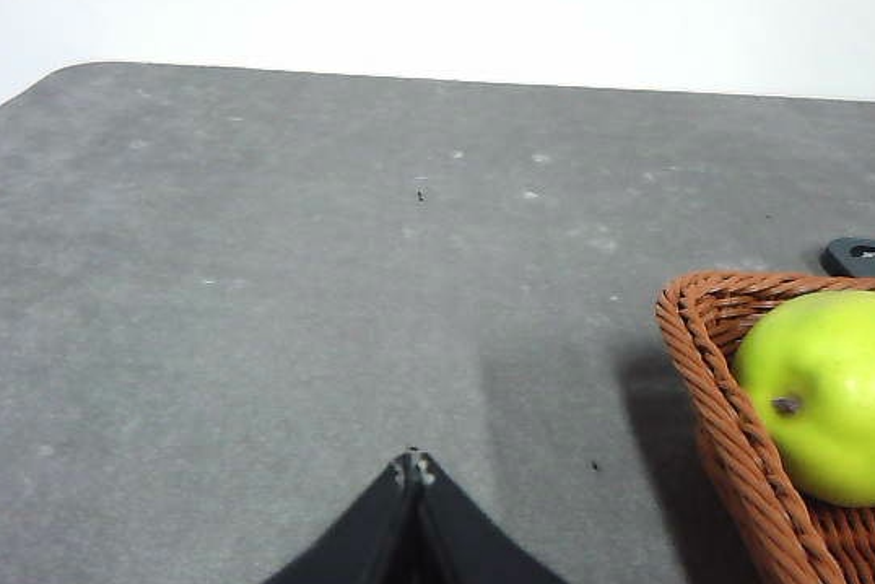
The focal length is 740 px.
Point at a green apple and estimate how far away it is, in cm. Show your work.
Pixel: (840, 396)
Endpoints: (827, 291), (827, 501)
Size in the image = 501 - 291 = 210 px
Real size ~ 7.0 cm
Distance from the camera = focal length * real size / size in the image = 740 * 7.0 / 210 = 24.7 cm
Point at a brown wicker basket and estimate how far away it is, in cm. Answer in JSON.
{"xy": [727, 410], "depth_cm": 23.1}
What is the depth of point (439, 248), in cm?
44.1
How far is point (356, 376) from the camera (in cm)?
33.5
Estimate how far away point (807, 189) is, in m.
0.543
